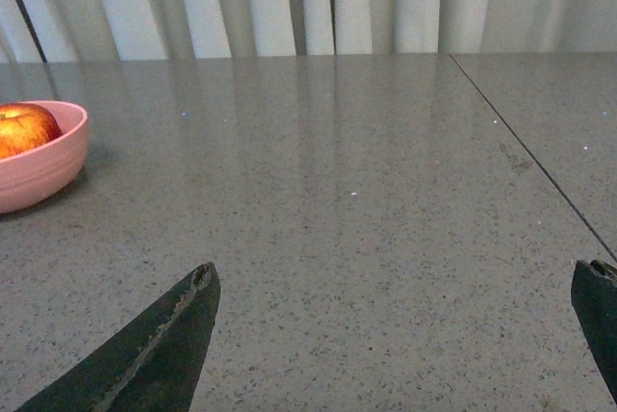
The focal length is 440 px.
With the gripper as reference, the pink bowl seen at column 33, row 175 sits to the left.
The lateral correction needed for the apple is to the left.
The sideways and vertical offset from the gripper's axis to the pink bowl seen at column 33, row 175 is 9.3 inches left and 3.5 inches down.
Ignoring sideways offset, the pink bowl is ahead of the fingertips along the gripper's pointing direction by 7.7 inches.
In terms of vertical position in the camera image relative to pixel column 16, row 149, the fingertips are further down.
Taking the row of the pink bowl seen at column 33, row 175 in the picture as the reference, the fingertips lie below it.
